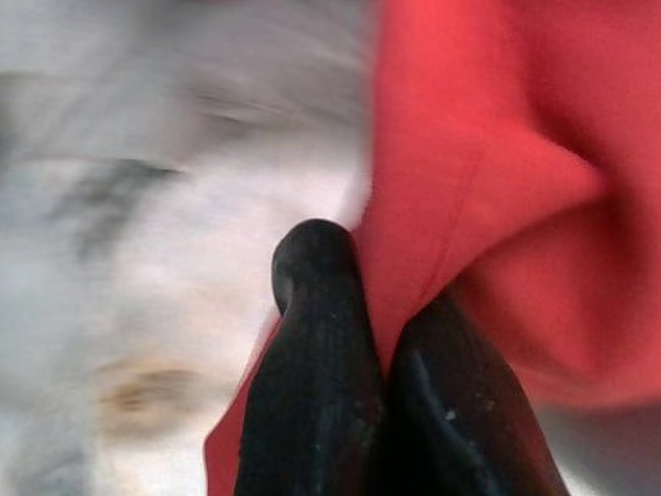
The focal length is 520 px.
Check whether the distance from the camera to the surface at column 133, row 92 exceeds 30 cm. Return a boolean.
True
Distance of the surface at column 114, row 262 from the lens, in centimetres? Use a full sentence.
From the lens, the surface at column 114, row 262 is about 74.9 cm away.
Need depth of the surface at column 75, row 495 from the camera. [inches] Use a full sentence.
From the viewpoint of this photo, the surface at column 75, row 495 is 28.5 in away.
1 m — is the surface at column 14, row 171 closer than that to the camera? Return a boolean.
True
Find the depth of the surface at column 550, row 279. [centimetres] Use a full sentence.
The distance between the lens and the surface at column 550, row 279 is 7.8 cm.
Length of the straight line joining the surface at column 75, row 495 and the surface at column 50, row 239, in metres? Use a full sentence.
The surface at column 75, row 495 and the surface at column 50, row 239 sit about 0.365 m from each other.
